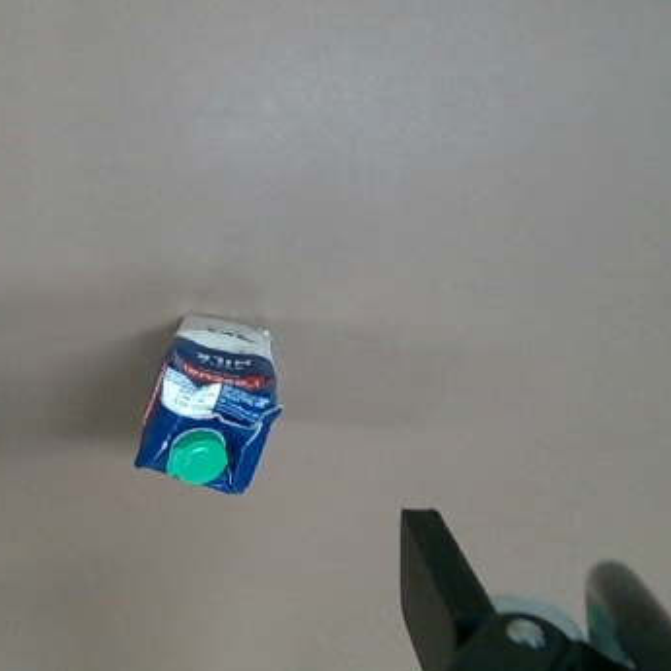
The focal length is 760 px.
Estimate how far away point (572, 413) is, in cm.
63.5
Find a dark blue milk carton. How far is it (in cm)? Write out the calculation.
Position in the image: (212, 411)
Endpoints: (156, 385), (274, 421)
Span in the image = √((274 - 156)² + (421 - 385)²) = 123 px
Physical span ≈ 7.0 cm
Distance = focal length · physical span / span in the image = 760 · 7.0 / 123 = 43.3 cm
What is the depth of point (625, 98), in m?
0.61
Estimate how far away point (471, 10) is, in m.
0.60
